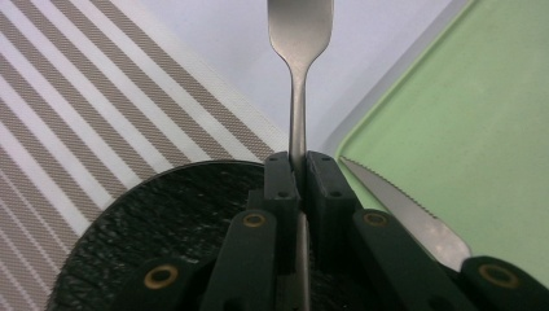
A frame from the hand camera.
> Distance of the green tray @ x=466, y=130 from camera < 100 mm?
no
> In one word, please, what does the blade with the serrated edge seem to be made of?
Metal
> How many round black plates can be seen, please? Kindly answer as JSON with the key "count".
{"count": 1}
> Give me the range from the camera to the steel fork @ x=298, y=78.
99 mm
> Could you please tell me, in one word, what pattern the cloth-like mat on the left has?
Striped
